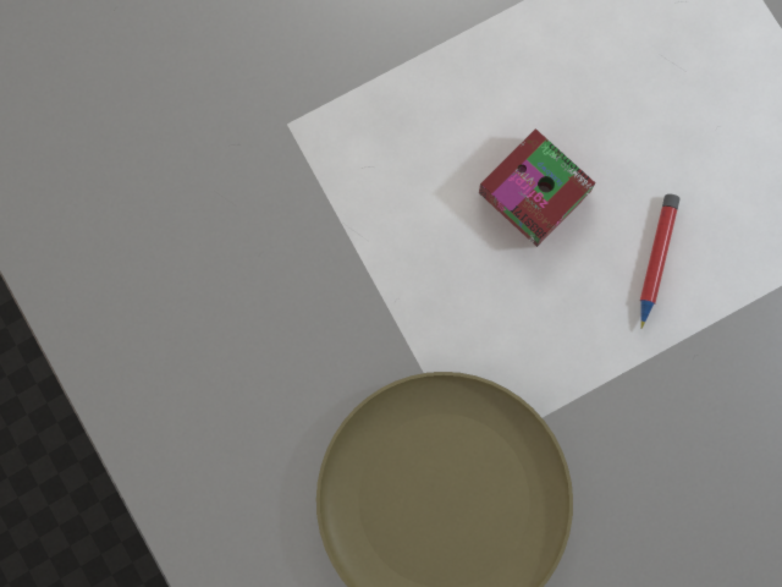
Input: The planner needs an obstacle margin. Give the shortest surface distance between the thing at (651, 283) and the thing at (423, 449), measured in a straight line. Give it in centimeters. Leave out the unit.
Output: 11.2
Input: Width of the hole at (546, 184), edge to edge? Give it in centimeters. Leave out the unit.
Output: 1.4
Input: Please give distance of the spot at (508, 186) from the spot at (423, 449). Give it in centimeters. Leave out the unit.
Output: 22.5
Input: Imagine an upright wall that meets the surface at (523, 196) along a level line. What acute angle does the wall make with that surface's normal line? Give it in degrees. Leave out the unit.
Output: 0
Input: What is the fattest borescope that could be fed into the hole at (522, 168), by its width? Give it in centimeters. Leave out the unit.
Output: 0.8
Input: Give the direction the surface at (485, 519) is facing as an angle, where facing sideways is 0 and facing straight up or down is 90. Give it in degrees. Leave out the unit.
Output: 90
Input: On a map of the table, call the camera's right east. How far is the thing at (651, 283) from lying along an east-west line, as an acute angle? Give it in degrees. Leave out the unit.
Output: 75
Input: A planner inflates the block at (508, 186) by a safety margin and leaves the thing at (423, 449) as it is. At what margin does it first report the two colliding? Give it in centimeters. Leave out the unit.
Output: 12.2
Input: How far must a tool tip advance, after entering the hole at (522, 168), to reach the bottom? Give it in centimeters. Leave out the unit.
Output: 0.6
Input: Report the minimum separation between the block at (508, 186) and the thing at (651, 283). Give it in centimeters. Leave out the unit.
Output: 5.9
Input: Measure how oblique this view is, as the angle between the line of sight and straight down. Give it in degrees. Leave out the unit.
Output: 11
